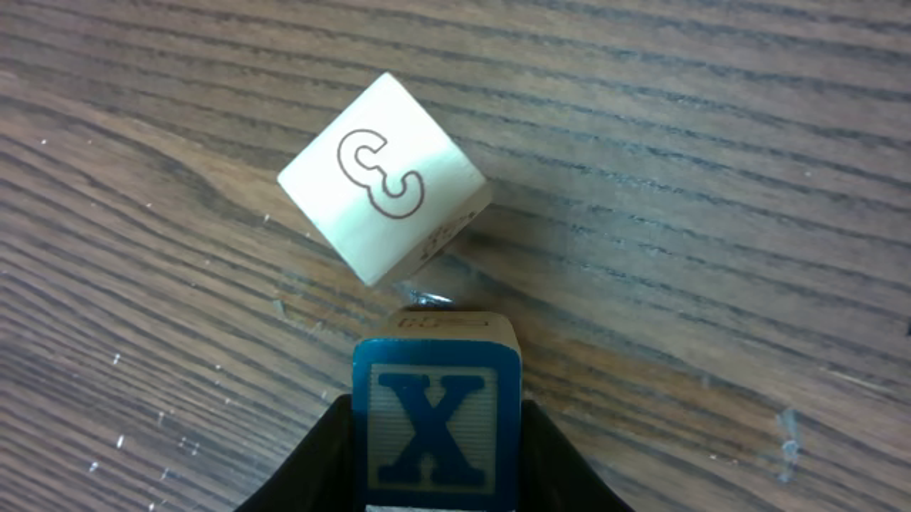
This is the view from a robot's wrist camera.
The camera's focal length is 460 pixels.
Prompt: Teleop question: on the wrist feed, do I drive up or down to aim at the white cube at (387, 187)?
Response: Up

Prompt: Given the gripper's current pointing direction, how far ahead of the fingertips is the white cube at (387, 187)? (in cm)
Response: Approx. 1.3 centimetres

Prompt: Find: distance between gripper tips and the blue-faced cube at (437, 364). (in cm)
Response: Approx. 2.0 centimetres

Prompt: What's the sideways correction so the jaws line up with the white cube at (387, 187)? (in cm)
Response: 1.2 centimetres left

